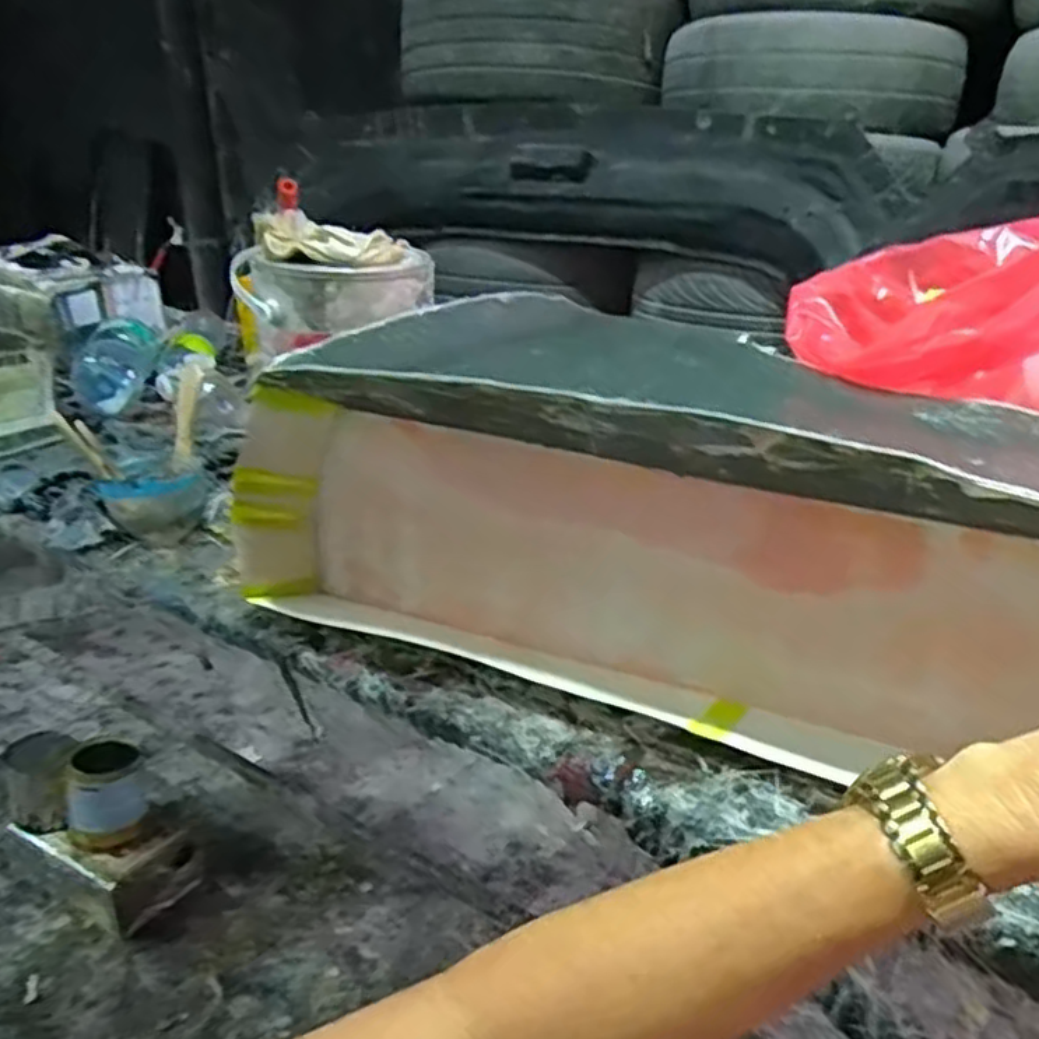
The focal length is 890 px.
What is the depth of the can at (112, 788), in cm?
127.0
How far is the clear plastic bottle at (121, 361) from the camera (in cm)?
110.9
